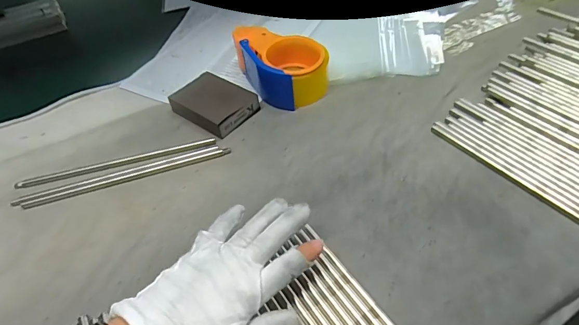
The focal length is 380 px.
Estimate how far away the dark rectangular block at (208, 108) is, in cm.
48.6
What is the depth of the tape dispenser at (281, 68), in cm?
50.4
